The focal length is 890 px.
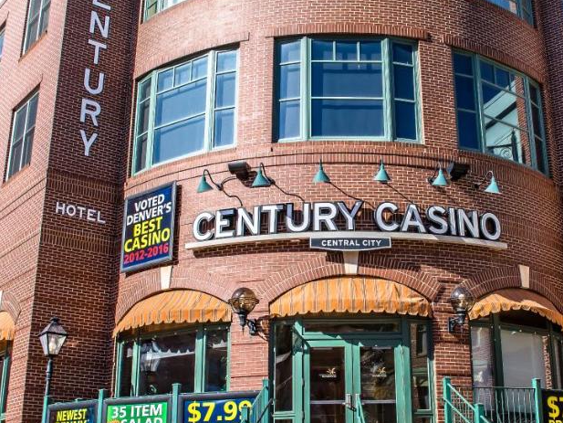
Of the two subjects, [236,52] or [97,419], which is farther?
[236,52]

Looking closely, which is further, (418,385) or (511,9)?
(511,9)

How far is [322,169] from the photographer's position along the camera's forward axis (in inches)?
664

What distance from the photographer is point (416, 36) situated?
18166mm

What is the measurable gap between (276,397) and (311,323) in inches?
56.7

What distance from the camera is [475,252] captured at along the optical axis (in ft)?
56.0

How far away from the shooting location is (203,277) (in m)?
17.0

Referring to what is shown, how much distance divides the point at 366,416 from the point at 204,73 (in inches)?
312

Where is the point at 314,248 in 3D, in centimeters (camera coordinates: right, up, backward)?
(62, -69, -1649)

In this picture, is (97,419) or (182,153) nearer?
(97,419)

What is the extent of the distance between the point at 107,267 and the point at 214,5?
6.01 metres

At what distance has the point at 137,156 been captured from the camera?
63.7 ft

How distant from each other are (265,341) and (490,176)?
565cm

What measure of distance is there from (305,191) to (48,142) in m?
5.74

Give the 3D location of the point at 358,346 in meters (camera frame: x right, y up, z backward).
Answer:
(1.38, -2.41, -15.83)

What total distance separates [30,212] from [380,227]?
24.7 feet

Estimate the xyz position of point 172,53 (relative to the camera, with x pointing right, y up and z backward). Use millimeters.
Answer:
(-2355, 3421, -19362)

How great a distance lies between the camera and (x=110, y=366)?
59.6ft

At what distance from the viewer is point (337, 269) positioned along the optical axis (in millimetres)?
16397

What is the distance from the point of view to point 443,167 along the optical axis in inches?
679

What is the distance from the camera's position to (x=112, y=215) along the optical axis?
19239 mm
